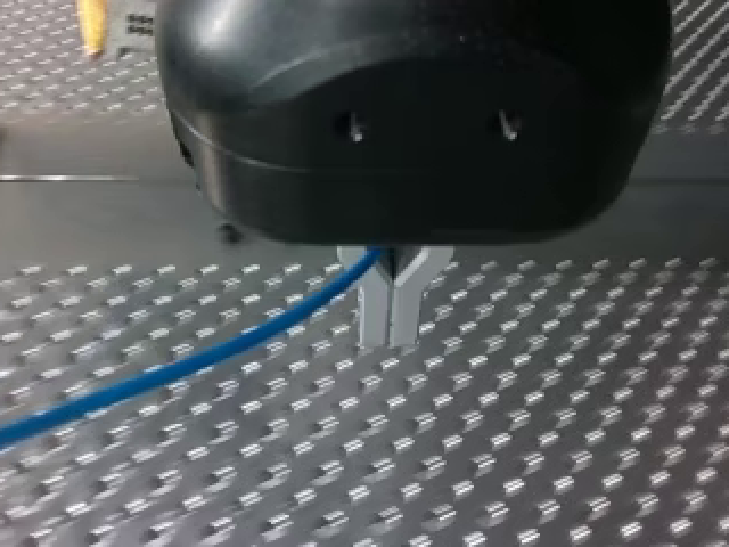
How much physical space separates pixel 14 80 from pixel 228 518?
0.324 m

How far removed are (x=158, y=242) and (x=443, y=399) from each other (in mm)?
159

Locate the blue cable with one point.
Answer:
(130, 386)

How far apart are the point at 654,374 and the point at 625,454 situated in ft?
0.161

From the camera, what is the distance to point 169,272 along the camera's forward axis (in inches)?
12.84

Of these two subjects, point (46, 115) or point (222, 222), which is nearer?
point (222, 222)

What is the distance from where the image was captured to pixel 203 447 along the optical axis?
0.261 metres

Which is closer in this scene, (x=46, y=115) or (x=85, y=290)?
(x=85, y=290)

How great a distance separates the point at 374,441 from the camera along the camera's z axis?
272 millimetres

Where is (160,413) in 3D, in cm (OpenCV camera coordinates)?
(-8.1, 5.6, 27.0)

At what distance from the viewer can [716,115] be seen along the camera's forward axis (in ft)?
1.597

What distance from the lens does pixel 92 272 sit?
0.320 metres

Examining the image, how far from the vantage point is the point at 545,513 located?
259 mm

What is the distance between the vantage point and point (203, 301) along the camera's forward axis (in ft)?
1.030

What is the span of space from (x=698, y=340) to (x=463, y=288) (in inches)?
4.40

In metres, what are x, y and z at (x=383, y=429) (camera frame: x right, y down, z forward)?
(0.008, 0.063, 0.277)

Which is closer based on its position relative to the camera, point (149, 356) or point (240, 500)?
point (240, 500)

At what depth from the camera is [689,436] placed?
29.2 cm
